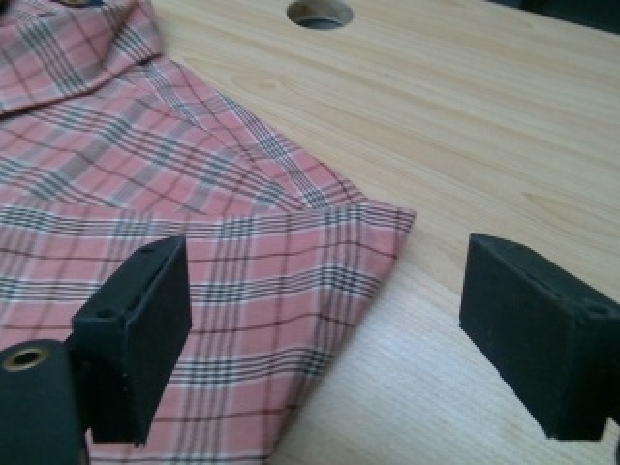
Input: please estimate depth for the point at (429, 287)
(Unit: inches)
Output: Looks like 7.2 inches.
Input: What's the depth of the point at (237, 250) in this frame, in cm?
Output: Around 18.0 centimetres.
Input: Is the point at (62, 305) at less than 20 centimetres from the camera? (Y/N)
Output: Y
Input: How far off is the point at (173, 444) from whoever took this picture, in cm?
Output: 13.5 centimetres from the camera.
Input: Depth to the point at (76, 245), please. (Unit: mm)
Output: Maybe 178 millimetres.
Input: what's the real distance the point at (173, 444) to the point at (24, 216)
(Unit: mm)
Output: 125 millimetres
